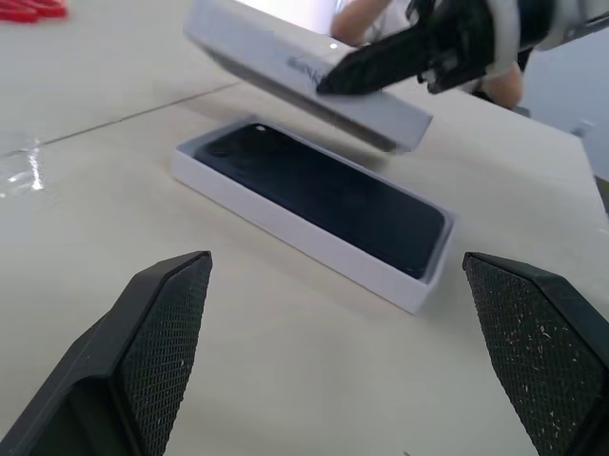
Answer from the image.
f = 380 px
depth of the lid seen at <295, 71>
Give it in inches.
9.1 inches.
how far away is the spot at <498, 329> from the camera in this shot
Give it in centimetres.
8.6 centimetres.
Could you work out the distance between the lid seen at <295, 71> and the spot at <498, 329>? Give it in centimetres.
19.6 centimetres.
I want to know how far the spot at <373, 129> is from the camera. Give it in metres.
0.243 metres.
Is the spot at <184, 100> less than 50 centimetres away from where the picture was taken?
Yes.
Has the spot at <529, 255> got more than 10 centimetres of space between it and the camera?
Yes.
